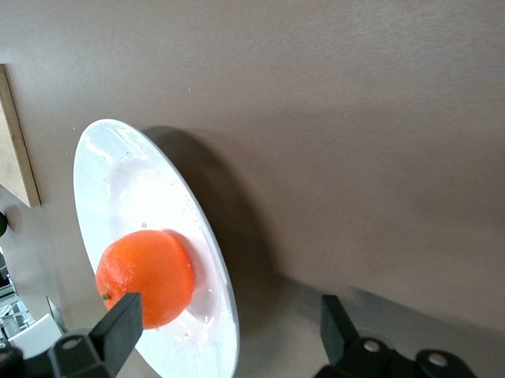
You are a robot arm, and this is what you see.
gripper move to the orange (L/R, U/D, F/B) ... 6.3 centimeters left; 0.4 centimeters up; 4.6 centimeters forward
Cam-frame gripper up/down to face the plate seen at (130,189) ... up
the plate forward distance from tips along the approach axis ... 10.1 centimeters
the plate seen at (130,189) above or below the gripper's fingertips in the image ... above
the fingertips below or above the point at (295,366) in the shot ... above
